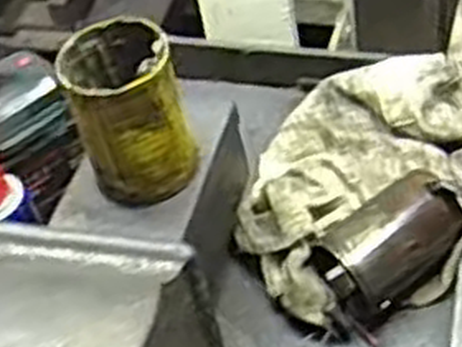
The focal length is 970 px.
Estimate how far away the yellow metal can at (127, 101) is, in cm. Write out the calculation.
Edges: (100, 21), (160, 202)
Real size: about 13.4 cm
Size in pixels = sqrt((160 - 100)^2 + (202 - 21)^2) = 191 px
Distance = focal length * real size / size in pixels = 970 * 13.4 / 191 = 68.1 cm
